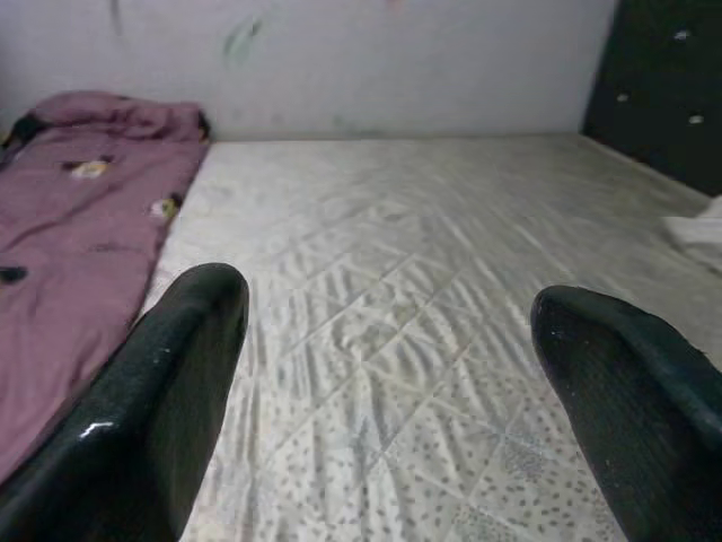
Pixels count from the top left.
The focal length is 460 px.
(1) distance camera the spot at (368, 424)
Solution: Approximately 54.0 centimetres.
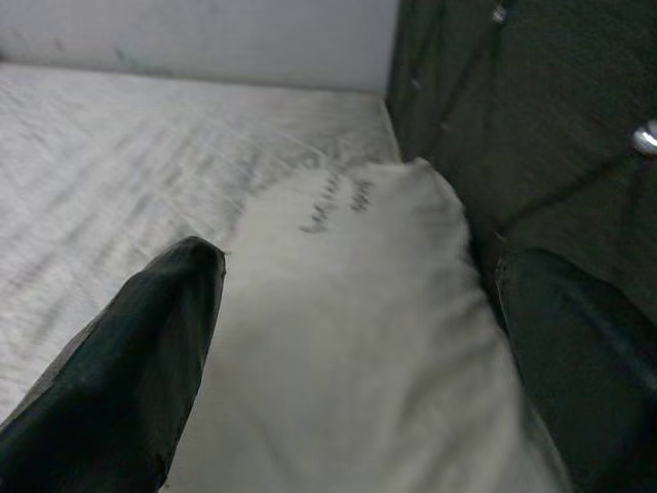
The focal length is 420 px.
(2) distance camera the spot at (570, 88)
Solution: Approximately 32.1 centimetres.
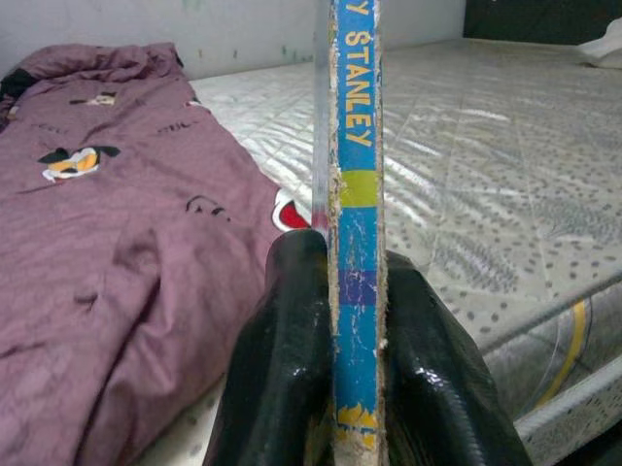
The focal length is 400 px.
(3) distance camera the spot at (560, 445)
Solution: Approximately 36.7 centimetres.
